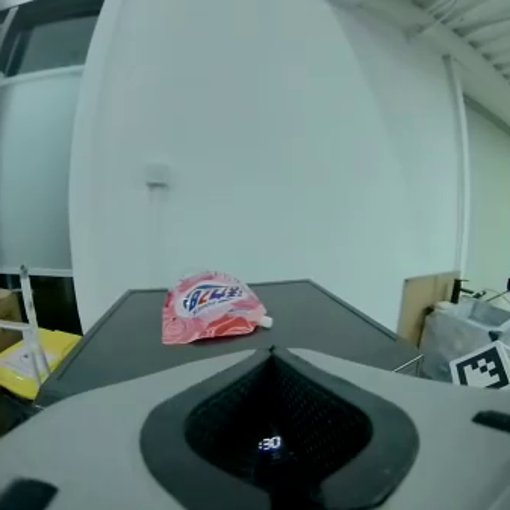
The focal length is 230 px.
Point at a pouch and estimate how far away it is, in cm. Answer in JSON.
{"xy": [211, 306], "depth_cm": 45.1}
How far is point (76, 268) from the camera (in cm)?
79.1
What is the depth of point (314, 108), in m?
1.006
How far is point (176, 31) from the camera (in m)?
0.801
